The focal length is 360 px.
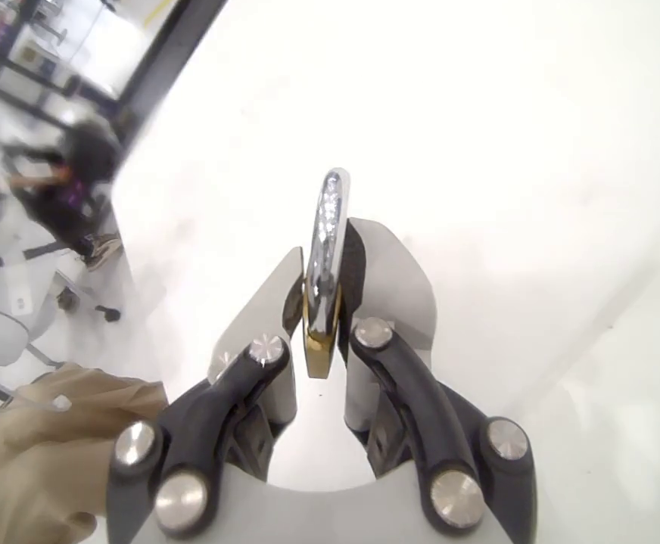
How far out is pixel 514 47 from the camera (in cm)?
16.1

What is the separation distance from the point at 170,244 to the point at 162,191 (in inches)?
2.86

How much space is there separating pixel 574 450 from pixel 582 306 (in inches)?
1.81

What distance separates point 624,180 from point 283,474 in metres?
0.188

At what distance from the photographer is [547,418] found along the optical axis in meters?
0.120

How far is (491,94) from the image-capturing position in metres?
0.162

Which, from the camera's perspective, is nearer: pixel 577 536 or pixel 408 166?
pixel 577 536

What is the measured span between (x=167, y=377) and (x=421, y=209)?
0.206 meters

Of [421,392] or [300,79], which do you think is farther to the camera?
[300,79]

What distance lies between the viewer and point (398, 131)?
0.189 metres

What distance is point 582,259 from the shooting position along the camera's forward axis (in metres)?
0.125

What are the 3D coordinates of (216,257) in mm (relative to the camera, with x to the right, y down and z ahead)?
(-81, -10, 258)

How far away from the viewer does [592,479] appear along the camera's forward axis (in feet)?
0.357

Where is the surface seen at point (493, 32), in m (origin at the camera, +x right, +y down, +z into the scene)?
(0.080, -0.118, 0.170)

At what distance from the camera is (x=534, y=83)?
0.495ft

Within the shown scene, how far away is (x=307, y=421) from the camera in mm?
175

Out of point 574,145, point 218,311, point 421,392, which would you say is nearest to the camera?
point 421,392
